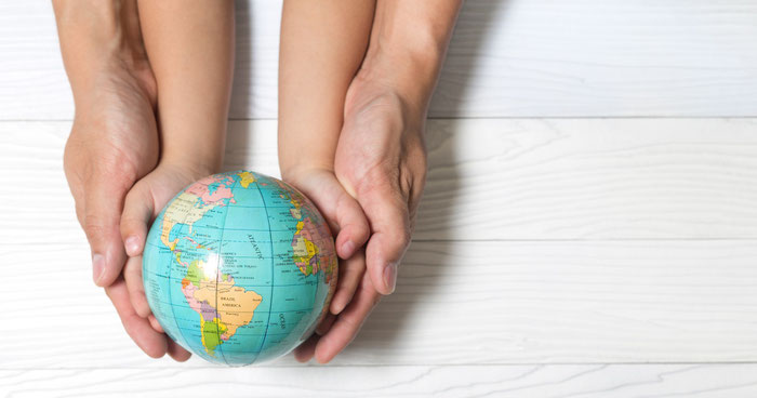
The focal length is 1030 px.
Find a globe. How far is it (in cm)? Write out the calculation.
Location: (239, 267)
Edges: (159, 321), (319, 215)
Size in pixels = √((319 − 159)² + (321 − 215)²) = 192 px
Physical size ≈ 11.2 cm
Depth = focal length × physical size ÷ size in pixels = 1030 × 11.2 ÷ 192 = 60.1 cm
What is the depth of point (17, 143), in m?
0.754
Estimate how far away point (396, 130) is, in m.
0.681
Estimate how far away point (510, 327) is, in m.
0.763
